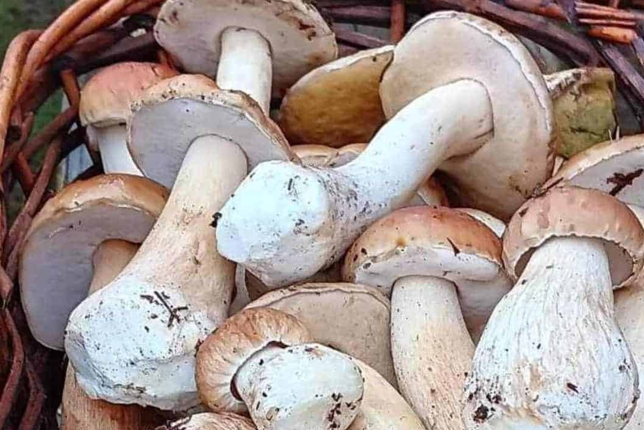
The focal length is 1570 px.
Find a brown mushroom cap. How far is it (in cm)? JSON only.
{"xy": [508, 99], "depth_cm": 60.4}
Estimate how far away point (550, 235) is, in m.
0.528
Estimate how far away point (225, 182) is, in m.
0.586
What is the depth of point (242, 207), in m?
0.547
